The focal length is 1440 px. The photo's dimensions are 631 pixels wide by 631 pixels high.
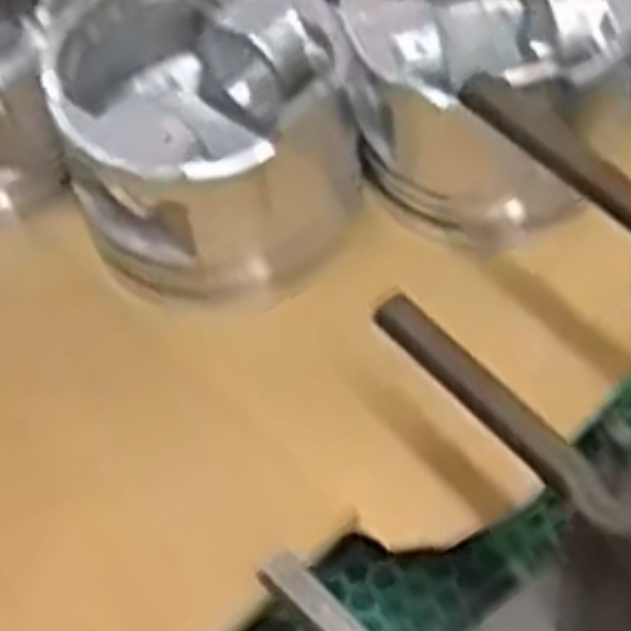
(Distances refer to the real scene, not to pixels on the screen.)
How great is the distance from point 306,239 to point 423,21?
0.087 metres

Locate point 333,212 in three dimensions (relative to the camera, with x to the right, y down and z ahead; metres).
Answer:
(0.007, -0.037, 0.525)

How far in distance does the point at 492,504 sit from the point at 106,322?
159mm

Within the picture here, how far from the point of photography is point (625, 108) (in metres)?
0.526

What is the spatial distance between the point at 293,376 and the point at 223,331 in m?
0.034

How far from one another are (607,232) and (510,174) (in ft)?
0.134

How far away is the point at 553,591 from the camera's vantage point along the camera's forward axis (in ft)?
1.377

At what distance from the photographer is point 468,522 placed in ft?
1.528

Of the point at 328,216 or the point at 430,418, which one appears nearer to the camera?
the point at 430,418

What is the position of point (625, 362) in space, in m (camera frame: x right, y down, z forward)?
(0.111, 0.017, 0.506)

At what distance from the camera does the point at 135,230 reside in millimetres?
500

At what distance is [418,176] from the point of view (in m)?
0.522

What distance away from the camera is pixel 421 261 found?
0.526 meters

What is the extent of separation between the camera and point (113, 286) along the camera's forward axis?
0.532 meters

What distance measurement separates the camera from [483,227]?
0.526 metres

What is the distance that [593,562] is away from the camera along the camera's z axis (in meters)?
0.412

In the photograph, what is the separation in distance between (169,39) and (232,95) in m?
0.032

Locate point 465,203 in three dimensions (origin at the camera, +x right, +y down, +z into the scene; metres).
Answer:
(0.055, -0.041, 0.523)

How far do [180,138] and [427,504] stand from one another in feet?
0.472
